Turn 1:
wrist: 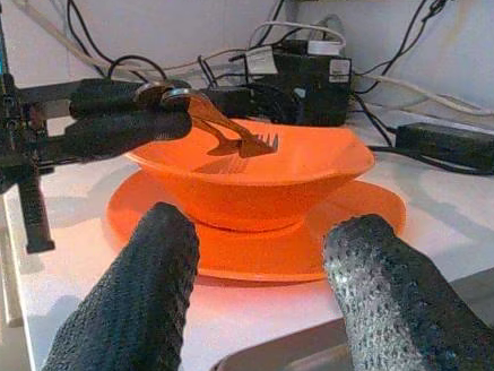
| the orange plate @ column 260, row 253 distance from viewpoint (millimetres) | 291 |
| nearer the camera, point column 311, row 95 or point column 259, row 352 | point column 259, row 352 |
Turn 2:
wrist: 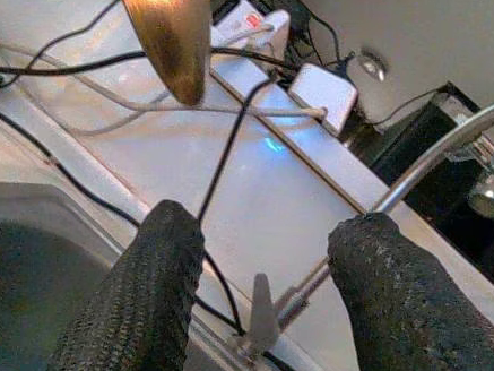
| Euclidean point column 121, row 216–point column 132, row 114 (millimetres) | 117 |
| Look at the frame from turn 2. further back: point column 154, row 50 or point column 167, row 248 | point column 154, row 50 |
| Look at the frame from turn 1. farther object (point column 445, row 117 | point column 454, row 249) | point column 445, row 117 |
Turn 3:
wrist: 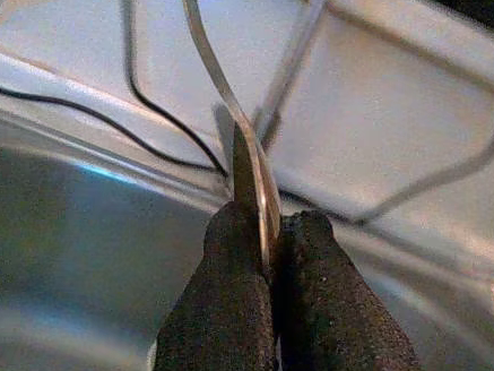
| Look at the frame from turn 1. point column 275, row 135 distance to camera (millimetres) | 415 |
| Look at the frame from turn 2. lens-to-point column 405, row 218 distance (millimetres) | 491 |
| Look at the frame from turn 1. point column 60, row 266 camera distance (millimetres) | 279 |
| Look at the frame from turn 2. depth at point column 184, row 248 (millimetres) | 90 |
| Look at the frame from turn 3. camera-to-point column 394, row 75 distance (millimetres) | 470 |
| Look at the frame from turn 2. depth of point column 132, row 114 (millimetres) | 510 |
